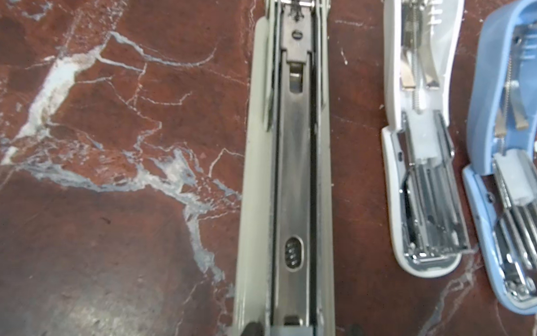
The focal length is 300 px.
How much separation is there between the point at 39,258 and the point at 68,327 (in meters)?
0.025

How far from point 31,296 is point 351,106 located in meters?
0.137

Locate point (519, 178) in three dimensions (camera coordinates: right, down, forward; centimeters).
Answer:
(10.0, 0.4, 10.9)

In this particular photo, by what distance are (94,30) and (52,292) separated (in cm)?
9.7

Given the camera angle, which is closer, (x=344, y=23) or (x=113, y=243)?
(x=113, y=243)

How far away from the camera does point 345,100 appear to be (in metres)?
0.132

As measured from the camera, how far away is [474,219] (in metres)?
0.119

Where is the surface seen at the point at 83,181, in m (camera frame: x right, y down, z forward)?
(-0.068, 0.005, 0.121)

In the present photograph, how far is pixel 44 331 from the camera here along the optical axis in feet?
0.362

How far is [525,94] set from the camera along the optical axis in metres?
0.108

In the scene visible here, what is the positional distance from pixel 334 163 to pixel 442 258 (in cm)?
5.5

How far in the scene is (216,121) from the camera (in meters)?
0.128

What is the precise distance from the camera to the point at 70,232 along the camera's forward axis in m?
0.117

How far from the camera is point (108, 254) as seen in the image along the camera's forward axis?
0.116 m

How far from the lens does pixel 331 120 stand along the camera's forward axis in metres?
0.130

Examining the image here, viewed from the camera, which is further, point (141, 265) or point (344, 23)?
point (344, 23)

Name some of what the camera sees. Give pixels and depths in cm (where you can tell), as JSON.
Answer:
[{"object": "marble tabletop", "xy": [92, 313], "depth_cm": 11.2}, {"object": "stapler", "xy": [295, 174]}]
